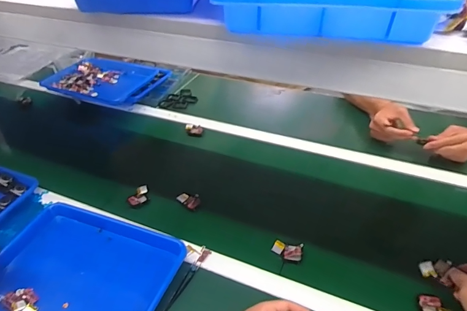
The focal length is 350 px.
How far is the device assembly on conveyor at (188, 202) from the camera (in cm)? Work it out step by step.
Opposite edges: (176, 199), (200, 199)
Physical size: about 5.4 cm
Apparent size = 200 - 176 = 24 px
Distance = focal length * physical size / apparent size = 350 * 5.4 / 24 = 78.8 cm
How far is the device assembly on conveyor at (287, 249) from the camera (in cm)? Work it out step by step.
Opposite edges: (270, 249), (302, 254)
Physical size: about 6.2 cm
Apparent size = sqrt((302 - 270)^2 + (254 - 249)^2) = 32 px
Distance = focal length * physical size / apparent size = 350 * 6.2 / 32 = 67.8 cm
